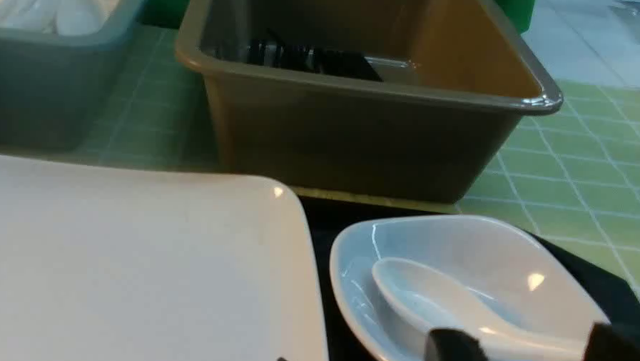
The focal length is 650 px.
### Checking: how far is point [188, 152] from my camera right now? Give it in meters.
0.404 m

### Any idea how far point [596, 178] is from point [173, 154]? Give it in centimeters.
27.8 cm

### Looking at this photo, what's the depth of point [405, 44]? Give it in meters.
0.554 m

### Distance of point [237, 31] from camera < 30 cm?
no

